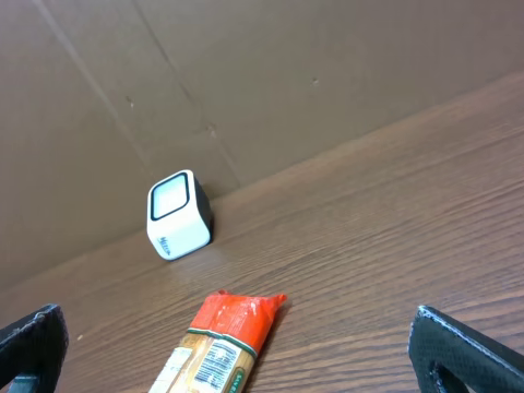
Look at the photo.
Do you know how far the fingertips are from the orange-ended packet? Roughly 22.6 centimetres
